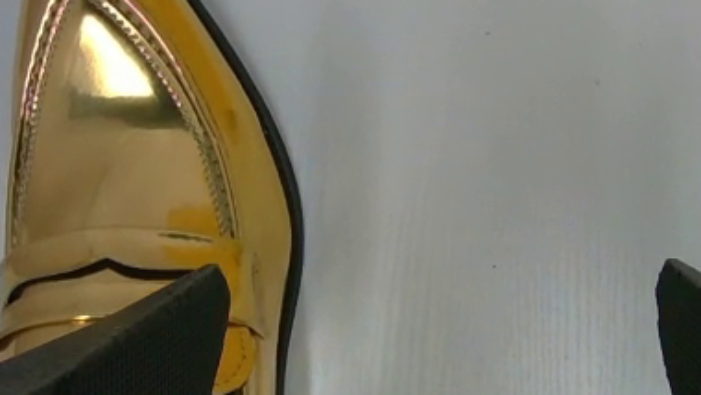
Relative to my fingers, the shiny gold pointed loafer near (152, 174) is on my left.
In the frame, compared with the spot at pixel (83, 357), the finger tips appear higher.
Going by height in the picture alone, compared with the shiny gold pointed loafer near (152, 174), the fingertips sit lower.
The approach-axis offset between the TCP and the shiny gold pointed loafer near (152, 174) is 3.1 in.
